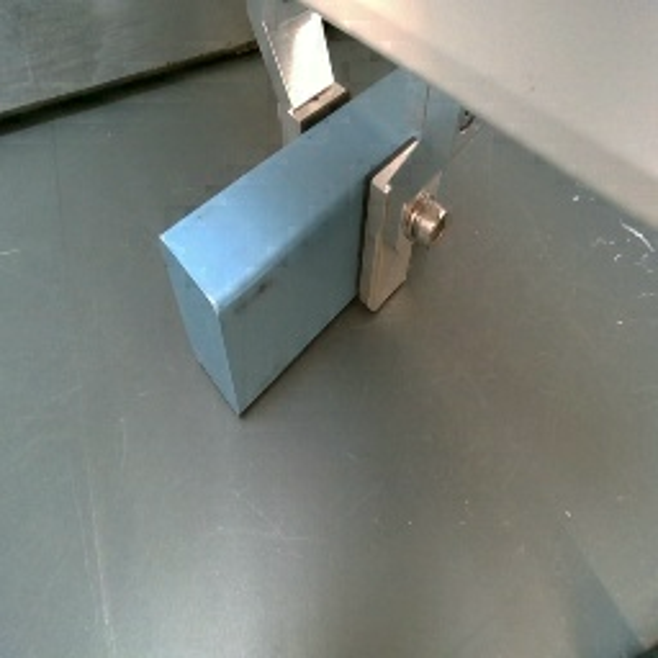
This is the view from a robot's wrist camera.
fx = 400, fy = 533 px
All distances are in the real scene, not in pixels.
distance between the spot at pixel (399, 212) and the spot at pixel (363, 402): 4.8 centimeters
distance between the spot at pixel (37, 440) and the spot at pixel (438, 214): 13.6 centimeters
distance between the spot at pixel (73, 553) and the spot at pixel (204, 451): 3.8 centimeters
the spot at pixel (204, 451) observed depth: 11.8 centimeters
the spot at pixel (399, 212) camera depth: 13.3 centimeters
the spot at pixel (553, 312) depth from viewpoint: 14.2 centimeters
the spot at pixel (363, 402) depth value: 12.6 centimeters
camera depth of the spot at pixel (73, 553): 10.5 centimeters
